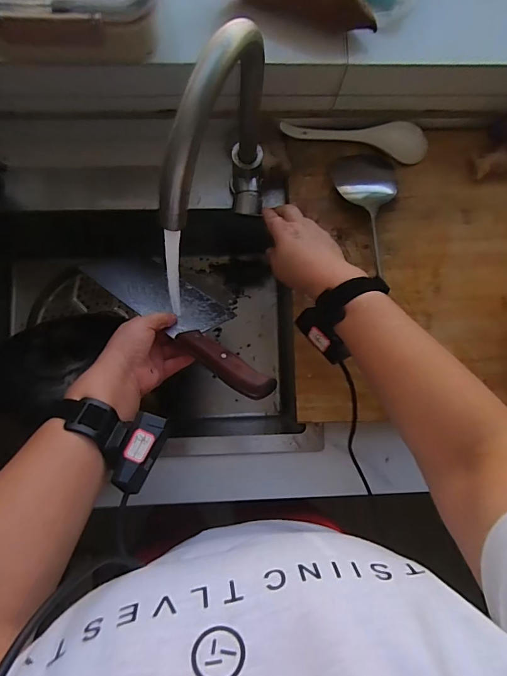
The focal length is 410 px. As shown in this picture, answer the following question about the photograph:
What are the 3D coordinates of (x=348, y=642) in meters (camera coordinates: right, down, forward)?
(0.041, 0.131, 0.174)

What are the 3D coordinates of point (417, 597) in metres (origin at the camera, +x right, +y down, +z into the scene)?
(0.078, 0.124, 0.194)

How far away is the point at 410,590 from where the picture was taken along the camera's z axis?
0.652 feet

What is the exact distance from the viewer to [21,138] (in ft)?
1.96

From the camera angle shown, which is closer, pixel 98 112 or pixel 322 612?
pixel 322 612

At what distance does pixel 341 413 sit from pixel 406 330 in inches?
8.42

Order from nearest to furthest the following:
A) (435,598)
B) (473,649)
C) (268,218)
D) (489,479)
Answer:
1. (473,649)
2. (435,598)
3. (489,479)
4. (268,218)

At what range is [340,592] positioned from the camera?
19.8cm

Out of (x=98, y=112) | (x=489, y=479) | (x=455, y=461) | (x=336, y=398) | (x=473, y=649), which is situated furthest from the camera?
(x=98, y=112)

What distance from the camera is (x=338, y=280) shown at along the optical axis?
409 millimetres

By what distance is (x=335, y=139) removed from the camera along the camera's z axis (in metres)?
0.60

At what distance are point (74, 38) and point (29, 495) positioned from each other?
46.2cm

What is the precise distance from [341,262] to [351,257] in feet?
0.50

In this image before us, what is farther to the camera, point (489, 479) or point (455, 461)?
point (455, 461)

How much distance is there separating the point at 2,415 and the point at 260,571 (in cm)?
47.4

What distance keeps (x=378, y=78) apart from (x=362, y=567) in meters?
0.65

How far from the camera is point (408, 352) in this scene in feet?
1.17

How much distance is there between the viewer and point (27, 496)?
1.002 feet

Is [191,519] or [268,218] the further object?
[191,519]

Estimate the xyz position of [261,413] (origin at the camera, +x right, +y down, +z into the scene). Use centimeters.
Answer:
(1.5, 14.2, 76.5)

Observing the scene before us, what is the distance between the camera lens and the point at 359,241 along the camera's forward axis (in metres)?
0.58

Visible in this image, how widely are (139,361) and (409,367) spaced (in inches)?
10.48

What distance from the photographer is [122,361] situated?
41.8cm
